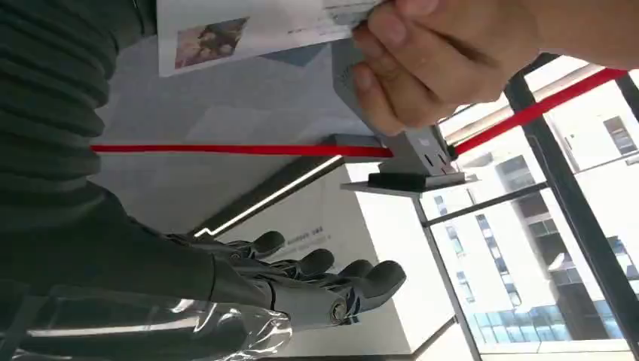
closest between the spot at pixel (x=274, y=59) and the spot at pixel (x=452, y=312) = the spot at pixel (x=274, y=59)
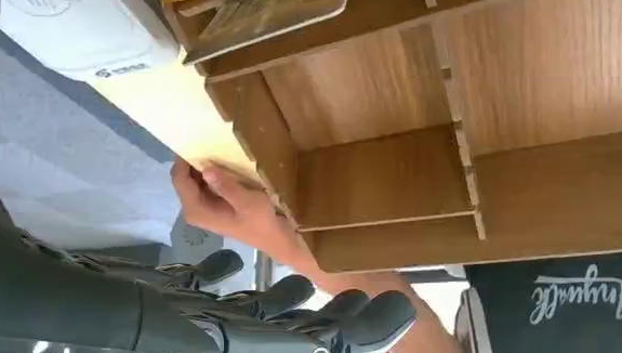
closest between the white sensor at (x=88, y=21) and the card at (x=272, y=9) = the card
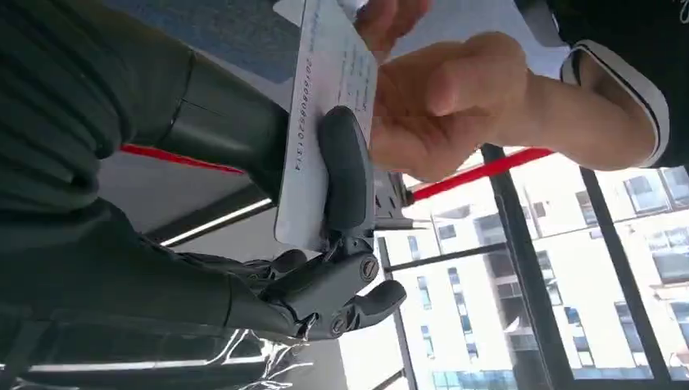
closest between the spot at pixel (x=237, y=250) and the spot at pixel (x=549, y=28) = the spot at pixel (x=549, y=28)
